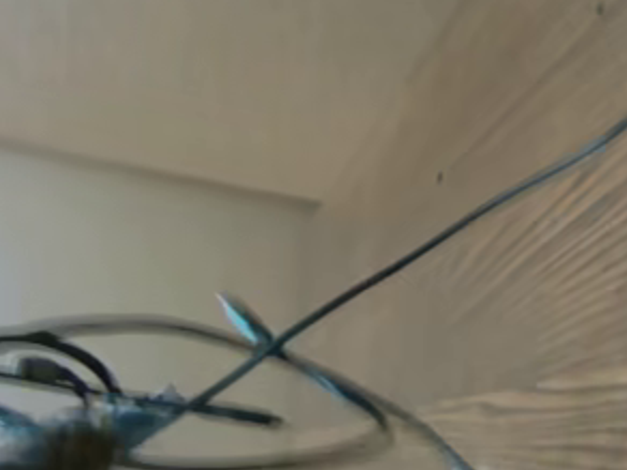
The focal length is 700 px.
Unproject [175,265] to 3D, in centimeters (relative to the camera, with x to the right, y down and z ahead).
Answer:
(-22.6, 4.8, 120.3)

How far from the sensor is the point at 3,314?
1.133 metres

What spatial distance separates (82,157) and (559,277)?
97.1 centimetres

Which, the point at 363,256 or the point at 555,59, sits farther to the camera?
the point at 363,256

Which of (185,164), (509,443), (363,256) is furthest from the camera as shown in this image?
(185,164)

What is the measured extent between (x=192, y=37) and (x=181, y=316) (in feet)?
1.750

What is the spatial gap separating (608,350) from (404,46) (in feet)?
1.541

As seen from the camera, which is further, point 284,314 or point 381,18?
point 284,314

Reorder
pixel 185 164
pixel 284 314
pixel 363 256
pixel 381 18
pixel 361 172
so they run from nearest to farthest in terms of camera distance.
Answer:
1. pixel 381 18
2. pixel 363 256
3. pixel 361 172
4. pixel 185 164
5. pixel 284 314

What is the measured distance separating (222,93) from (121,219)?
39.8 cm

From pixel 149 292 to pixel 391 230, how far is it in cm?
54.4

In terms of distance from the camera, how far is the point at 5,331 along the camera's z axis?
1.127 meters

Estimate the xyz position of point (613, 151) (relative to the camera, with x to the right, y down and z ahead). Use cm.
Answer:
(17.4, -4.8, 38.6)

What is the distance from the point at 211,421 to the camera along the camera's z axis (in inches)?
45.25

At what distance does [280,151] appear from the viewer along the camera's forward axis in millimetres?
1039

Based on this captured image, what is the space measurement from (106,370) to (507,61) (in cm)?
83.7

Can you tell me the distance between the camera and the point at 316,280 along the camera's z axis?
3.690ft

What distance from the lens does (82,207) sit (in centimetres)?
119.9

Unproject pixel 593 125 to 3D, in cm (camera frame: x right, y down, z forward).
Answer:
(17.2, -6.7, 40.8)

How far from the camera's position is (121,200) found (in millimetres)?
1213

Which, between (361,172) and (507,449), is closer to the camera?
(507,449)

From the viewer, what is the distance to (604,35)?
410mm

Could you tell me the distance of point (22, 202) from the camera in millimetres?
1185
